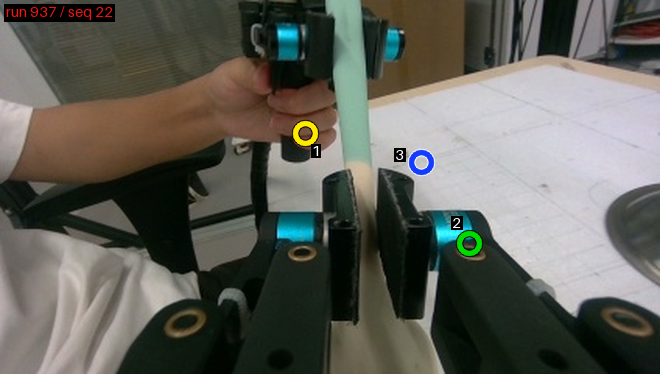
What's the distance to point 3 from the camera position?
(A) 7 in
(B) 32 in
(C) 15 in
C
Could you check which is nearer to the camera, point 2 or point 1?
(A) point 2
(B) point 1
A
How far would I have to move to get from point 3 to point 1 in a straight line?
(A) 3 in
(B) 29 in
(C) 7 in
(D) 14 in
C
